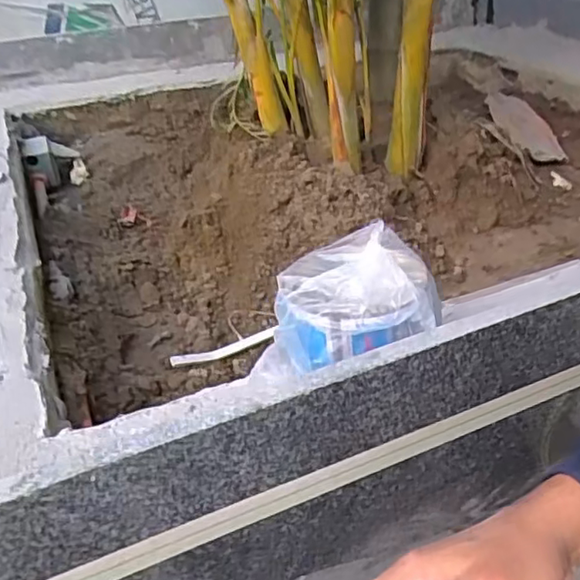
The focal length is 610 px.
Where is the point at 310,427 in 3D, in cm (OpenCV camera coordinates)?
(1.4, 8.7, 37.8)

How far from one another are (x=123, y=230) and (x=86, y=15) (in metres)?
1.056

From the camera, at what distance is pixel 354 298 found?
1.372 ft

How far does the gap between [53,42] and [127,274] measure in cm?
106.1

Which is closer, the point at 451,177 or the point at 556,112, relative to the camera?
the point at 451,177

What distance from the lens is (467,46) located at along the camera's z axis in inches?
75.50

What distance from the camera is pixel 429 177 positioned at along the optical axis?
1.090 m

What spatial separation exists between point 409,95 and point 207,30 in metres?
0.999

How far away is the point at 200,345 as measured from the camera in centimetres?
87.7

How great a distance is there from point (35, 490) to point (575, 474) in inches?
11.43

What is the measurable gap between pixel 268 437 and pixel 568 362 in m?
0.245

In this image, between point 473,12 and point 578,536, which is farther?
point 473,12

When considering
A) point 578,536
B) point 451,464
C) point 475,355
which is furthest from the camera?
point 451,464

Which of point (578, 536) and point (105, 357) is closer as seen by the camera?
point (578, 536)

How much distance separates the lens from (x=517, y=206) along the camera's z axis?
111.0 cm

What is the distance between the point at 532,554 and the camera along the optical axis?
28.3 centimetres

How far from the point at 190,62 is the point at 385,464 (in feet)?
5.431

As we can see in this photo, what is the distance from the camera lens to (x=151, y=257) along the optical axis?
1136 mm

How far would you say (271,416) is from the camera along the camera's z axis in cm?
36.1

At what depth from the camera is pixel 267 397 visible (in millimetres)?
361

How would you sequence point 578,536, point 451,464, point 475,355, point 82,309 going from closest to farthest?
point 578,536 → point 475,355 → point 451,464 → point 82,309

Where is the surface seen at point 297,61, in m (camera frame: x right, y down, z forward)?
(0.021, -0.376, 1.072)

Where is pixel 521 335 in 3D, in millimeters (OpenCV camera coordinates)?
(164, 32, 413)
